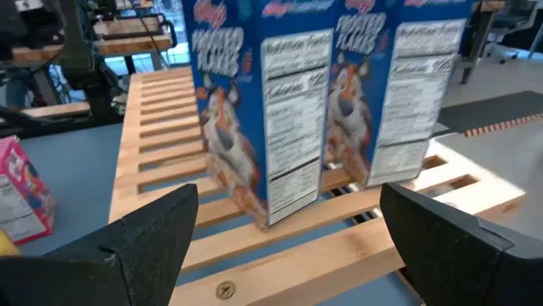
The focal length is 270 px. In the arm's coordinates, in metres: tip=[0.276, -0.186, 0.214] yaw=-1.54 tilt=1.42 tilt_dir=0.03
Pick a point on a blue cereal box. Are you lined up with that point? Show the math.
Blue cereal box: pixel (396, 35)
Going straight down, the gripper lands at: (290, 270)
Gap right in the picture ≈ 0.050 m
Gap up in the picture ≈ 0.054 m
Picture right, in the arm's axes = (cos(yaw), sin(yaw)) = (cos(-1.54), sin(-1.54)) = (0.031, -1.000)
Picture up, in the arm's axes = (-sin(yaw), cos(yaw)) = (1.000, 0.031)
Move = gap right · picture right + gap up · picture up = 0.050 · (0.031, -1.000) + 0.054 · (1.000, 0.031) = (0.056, -0.048) m
New position = tip + move = (0.276, -0.186) + (0.056, -0.048) = (0.332, -0.234) m
Length of the move = √(0.056² + (-0.048)²) = 0.074 m
Lined up (within 0.02 m)? 0.074 ≥ 0.02, so no
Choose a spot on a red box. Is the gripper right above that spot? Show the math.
Red box: pixel (27, 202)
Going straight down, the gripper lands at: (290, 270)
Gap right in the picture ≈ -0.313 m
Gap up in the picture ≈ 0.174 m
Picture right, in the arm's axes = (cos(yaw), sin(yaw)) = (cos(-1.54), sin(-1.54)) = (0.031, -1.000)
Picture up, in the arm's axes = (-sin(yaw), cos(yaw)) = (1.000, 0.031)
Move = gap right · picture right + gap up · picture up = -0.313 · (0.031, -1.000) + 0.174 · (1.000, 0.031) = (0.164, 0.318) m
New position = tip + move = (0.276, -0.186) + (0.164, 0.318) = (0.440, 0.132) m
Length of the move = √(0.164² + 0.318²) = 0.358 m
Lined up (within 0.02 m)? 0.358 ≥ 0.02, so no
